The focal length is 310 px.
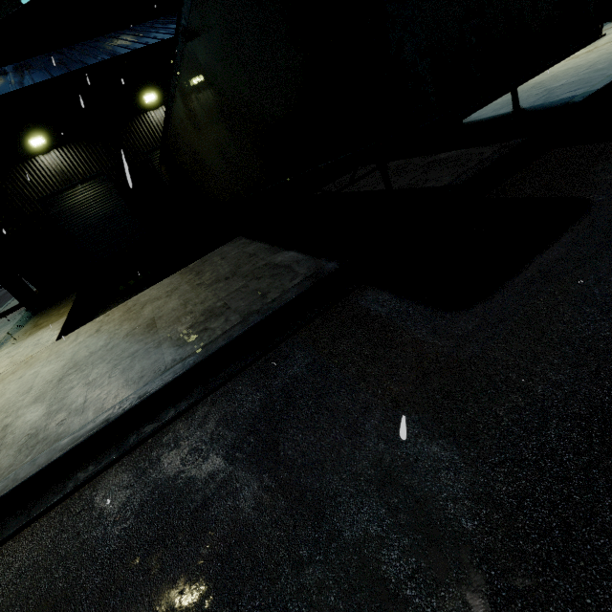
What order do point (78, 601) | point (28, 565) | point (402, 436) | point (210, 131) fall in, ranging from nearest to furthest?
1. point (402, 436)
2. point (78, 601)
3. point (28, 565)
4. point (210, 131)

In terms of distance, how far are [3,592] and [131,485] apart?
1.21m

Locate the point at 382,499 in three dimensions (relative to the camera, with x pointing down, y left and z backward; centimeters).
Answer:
(135, -53, -213)

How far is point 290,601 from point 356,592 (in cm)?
42

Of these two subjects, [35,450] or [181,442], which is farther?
[35,450]

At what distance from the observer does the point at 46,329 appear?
9227mm

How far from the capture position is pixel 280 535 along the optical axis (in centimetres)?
220

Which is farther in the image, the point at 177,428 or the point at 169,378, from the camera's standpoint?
the point at 169,378

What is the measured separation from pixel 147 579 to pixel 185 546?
0.32 meters

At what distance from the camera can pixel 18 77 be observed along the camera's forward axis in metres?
9.17

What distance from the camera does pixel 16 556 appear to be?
2.99 m

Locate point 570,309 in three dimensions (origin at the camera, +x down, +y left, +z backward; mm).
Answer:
(31, -2412, -2791)

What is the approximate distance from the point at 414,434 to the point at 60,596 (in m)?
3.14

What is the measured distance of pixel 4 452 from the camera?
4.18 metres

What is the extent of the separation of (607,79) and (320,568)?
1129 centimetres

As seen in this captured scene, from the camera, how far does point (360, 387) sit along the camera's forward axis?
9.87 ft

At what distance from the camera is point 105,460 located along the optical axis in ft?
11.6

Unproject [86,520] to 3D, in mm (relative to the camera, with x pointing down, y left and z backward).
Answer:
(2112, 2159, -3010)

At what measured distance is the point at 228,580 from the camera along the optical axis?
6.88ft

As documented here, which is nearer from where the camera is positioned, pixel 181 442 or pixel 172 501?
pixel 172 501

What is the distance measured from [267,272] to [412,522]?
15.1 feet

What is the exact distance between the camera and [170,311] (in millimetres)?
6199

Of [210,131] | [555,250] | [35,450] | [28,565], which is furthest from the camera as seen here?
[210,131]
